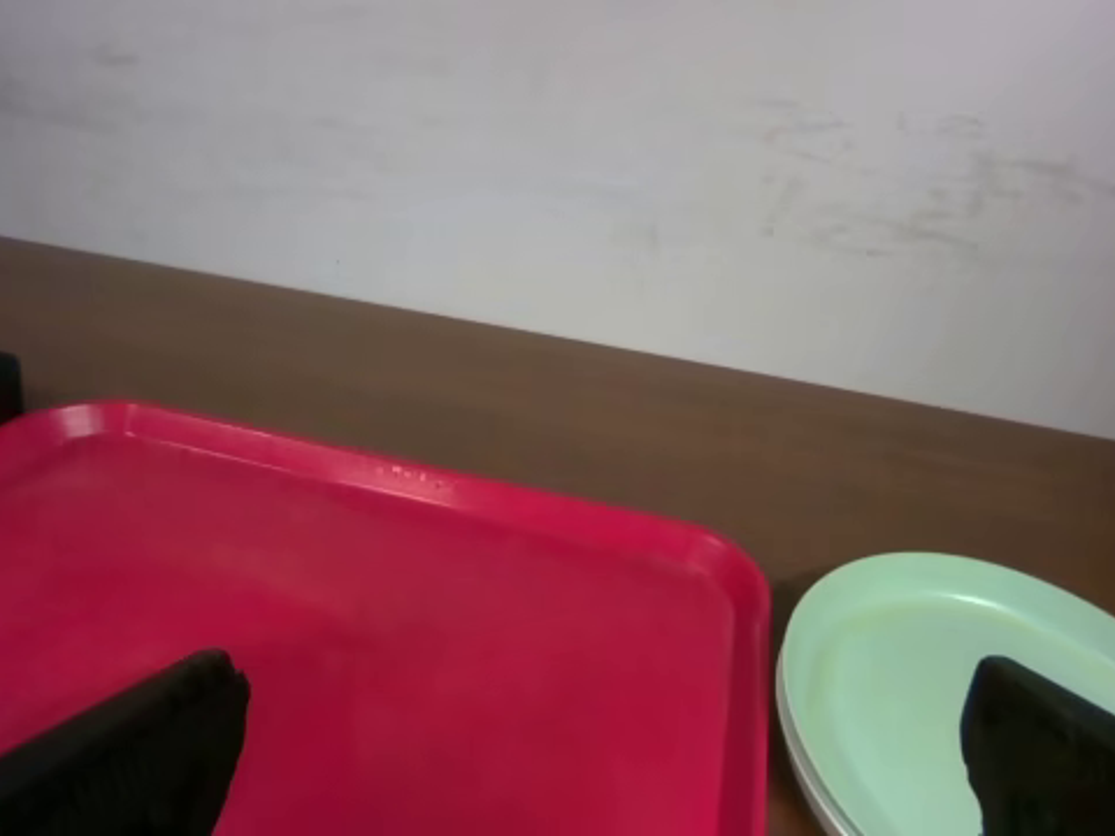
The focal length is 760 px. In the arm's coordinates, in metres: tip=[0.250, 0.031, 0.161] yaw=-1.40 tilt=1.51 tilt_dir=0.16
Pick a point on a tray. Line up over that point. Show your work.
Tray: pixel (495, 637)
Where the gripper would land: below the image
Gap right in the image ≈ -0.028 m
Gap up in the image ≈ 0.179 m
Image right, in the arm's axes = (cos(yaw), sin(yaw)) = (cos(-1.40), sin(-1.40)) = (0.170, -0.985)
Image up, in the arm's axes = (-sin(yaw), cos(yaw)) = (0.985, 0.170)
Move = gap right × image right + gap up × image up = -0.028 × (0.170, -0.985) + 0.179 × (0.985, 0.170) = (0.172, 0.058) m
Target = tip + move = (0.250, 0.031) + (0.172, 0.058) = (0.422, 0.089) m
Length of the move = √(0.172² + 0.058²) = 0.182 m
Lined up before moving (within 0.02 m)? 0.182 ≥ 0.02, so no
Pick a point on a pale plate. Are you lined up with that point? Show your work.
Pale plate: pixel (902, 616)
Where the gripper would land: below the image
Gap right in the image ≈ 0.160 m
Gap up in the image ≈ 0.203 m
Image right, in the arm's axes = (cos(yaw), sin(yaw)) = (cos(-1.40), sin(-1.40)) = (0.170, -0.985)
Image up, in the arm's axes = (-sin(yaw), cos(yaw)) = (0.985, 0.170)
Move = gap right × image right + gap up × image up = 0.160 × (0.170, -0.985) + 0.203 × (0.985, 0.170) = (0.227, -0.123) m
Target = tip + move = (0.250, 0.031) + (0.227, -0.123) = (0.477, -0.092) m
Length of the move = √(0.227² + (-0.123)²) = 0.258 m
Lined up (within 0.02 m)? 0.258 ≥ 0.02, so no
